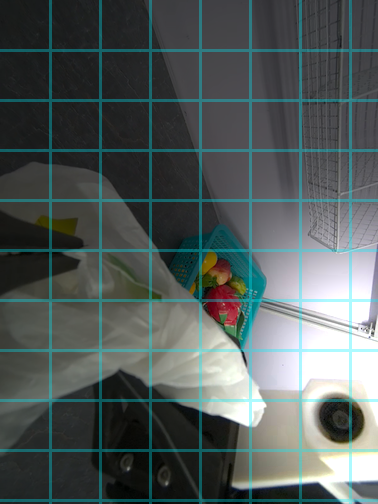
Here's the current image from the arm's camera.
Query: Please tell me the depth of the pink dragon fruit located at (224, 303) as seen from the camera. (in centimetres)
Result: 56.8
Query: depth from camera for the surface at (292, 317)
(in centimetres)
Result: 76.0
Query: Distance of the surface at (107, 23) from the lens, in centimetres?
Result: 33.4
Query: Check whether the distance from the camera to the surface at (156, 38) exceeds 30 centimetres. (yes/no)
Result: yes
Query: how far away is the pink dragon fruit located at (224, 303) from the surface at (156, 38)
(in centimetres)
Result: 59.0
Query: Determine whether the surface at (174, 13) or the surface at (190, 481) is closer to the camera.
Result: surface at (190, 481)
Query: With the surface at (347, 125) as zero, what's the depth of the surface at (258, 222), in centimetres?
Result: 25.1
